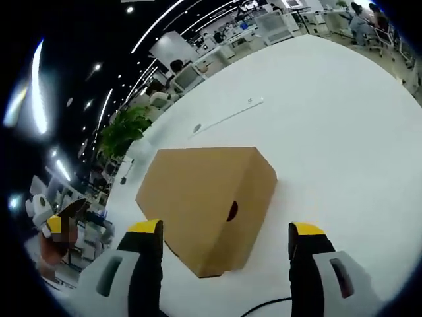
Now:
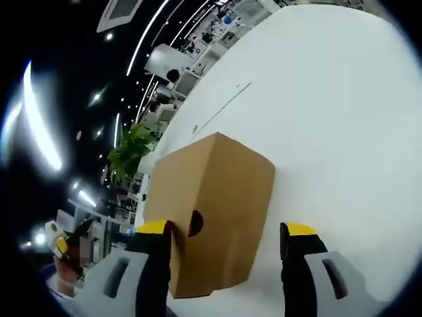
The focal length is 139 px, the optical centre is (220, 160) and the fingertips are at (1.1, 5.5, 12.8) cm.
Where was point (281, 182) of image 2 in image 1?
[281, 188]
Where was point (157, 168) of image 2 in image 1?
[159, 158]
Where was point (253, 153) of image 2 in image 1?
[268, 165]
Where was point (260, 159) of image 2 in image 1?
[270, 170]
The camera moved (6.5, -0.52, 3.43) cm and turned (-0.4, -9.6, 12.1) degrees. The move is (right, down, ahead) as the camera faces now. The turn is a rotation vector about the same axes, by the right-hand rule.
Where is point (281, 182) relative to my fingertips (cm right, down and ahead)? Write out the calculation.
Same point in image 1: (281, 188)
Lens distortion: too large to triangulate
Estimated depth ≈ 14.9 cm
Right of the camera ≈ 7.0 cm
Down from the camera ≈ 2.5 cm
From the fingertips = (right, down, depth) − fingertips = (7.0, 2.5, 14.9) − (1.1, 5.5, 12.8) = (5.9, -3.0, 2.1) cm
Is that point where the fingertips would close? no
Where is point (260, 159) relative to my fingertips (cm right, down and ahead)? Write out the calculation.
Same point in image 1: (270, 170)
Lens distortion: too large to triangulate
Estimated depth ≈ 14.5 cm
Right of the camera = (x − centre x) × depth / focal length = (260 − 220) × 14.5 / 139 = 4.2 cm
Down from the camera = (y − centre y) × depth / focal length = (159 − 160) × 14.5 / 139 = -0.1 cm
From the fingertips = (right, down, depth) − fingertips = (4.2, -0.1, 14.5) − (1.1, 5.5, 12.8) = (3.1, -5.6, 1.7) cm
Is that point where the fingertips would close? no
